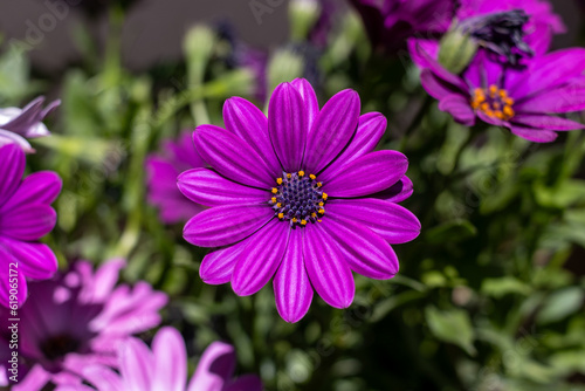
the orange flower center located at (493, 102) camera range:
0.25 metres.
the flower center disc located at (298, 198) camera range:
0.23 metres.
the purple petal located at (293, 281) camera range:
0.21 metres.
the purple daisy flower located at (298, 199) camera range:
0.23 metres.
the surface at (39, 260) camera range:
0.22 metres.
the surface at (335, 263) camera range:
0.21 metres.
